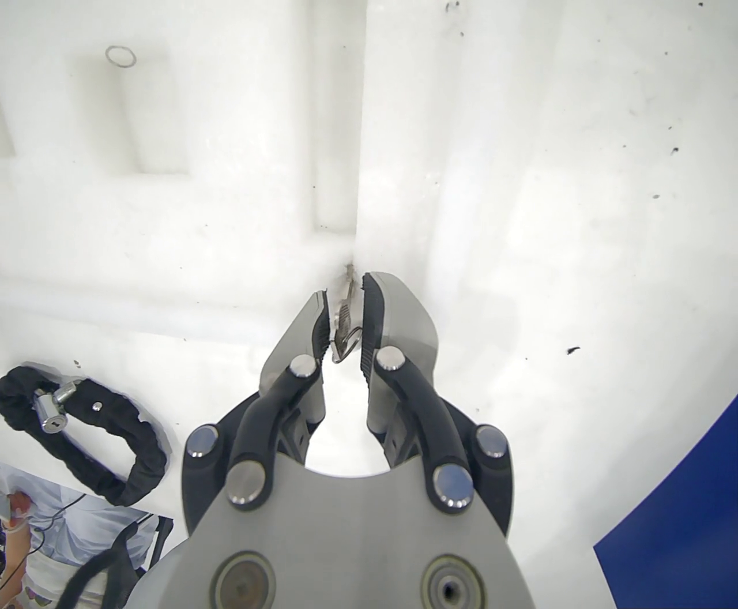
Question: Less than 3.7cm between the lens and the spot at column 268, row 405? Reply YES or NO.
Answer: NO

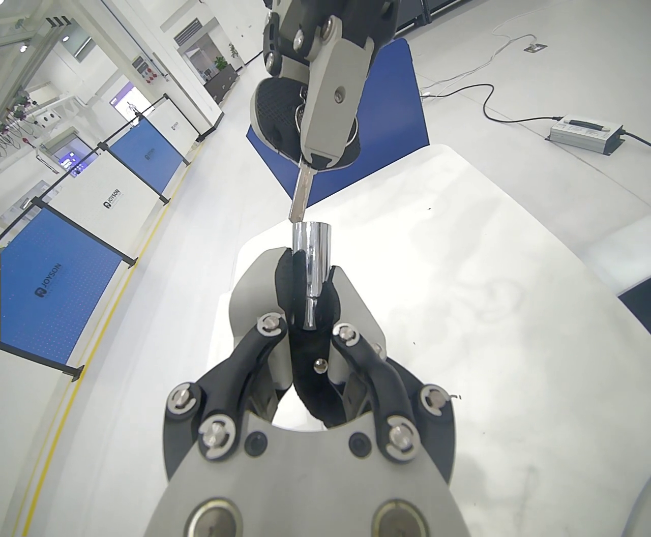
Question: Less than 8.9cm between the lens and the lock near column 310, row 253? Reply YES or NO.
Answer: NO

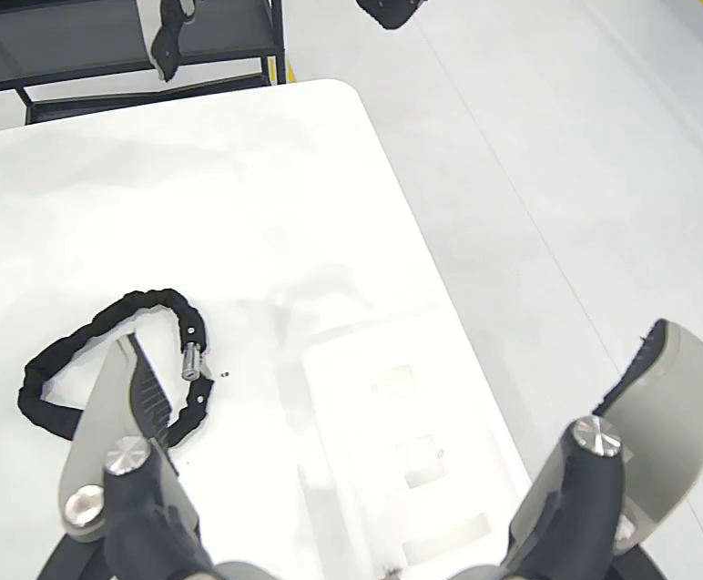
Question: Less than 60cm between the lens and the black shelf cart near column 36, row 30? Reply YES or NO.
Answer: NO

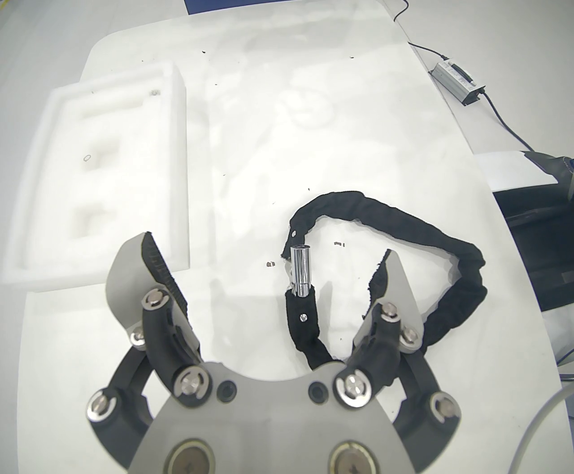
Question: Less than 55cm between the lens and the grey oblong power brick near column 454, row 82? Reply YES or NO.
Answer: NO

